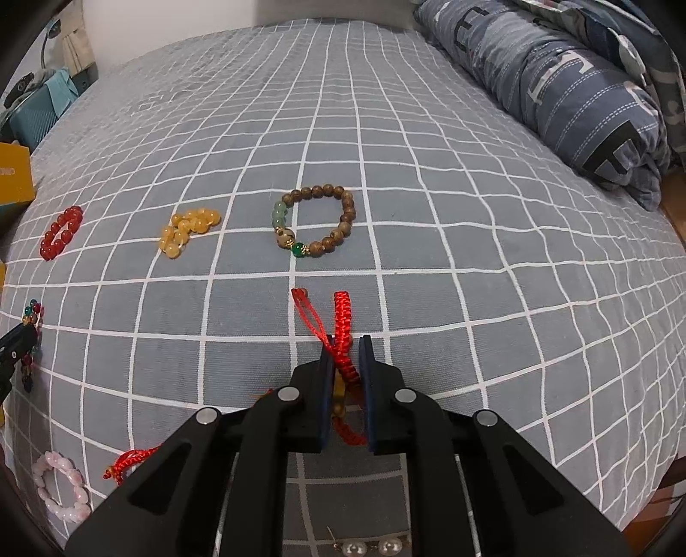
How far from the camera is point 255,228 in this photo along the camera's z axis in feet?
0.54

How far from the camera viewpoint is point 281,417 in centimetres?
6.4

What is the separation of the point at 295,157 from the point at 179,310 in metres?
0.16

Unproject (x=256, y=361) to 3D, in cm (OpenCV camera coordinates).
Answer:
(-4.7, 4.1, 12.3)

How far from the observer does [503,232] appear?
180mm

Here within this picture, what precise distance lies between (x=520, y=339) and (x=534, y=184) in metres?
0.18

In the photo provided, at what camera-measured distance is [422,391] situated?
4.84 inches

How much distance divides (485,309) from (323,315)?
98 millimetres

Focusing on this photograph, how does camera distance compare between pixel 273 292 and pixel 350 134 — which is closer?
pixel 273 292

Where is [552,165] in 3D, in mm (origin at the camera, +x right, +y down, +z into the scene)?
(283, -160, 265)

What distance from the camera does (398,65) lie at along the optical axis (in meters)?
0.47

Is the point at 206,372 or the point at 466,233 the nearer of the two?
the point at 206,372

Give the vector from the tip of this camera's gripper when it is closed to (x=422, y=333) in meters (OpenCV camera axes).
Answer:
(0.038, -0.007, 0.009)

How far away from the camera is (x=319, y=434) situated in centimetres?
6.1

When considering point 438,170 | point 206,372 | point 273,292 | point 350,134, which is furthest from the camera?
point 350,134

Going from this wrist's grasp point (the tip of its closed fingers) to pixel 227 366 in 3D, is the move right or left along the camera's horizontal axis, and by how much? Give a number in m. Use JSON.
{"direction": "left", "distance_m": 0.064}

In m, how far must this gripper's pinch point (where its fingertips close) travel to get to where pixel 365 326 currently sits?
0.02

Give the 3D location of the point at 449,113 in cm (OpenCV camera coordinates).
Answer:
(14.5, -24.4, 31.6)

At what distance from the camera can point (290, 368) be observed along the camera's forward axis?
12.3cm

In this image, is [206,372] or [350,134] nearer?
[206,372]

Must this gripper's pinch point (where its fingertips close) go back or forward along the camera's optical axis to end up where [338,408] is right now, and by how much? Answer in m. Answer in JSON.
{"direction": "back", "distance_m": 0.028}

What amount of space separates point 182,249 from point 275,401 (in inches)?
5.27

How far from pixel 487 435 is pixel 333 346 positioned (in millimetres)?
76

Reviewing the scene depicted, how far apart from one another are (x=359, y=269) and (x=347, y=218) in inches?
1.43

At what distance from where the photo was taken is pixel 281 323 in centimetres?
13.4

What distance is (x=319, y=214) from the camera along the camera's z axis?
17.4 centimetres

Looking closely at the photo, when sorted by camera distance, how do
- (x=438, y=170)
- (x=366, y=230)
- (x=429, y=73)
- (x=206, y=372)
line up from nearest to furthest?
(x=206, y=372), (x=366, y=230), (x=438, y=170), (x=429, y=73)
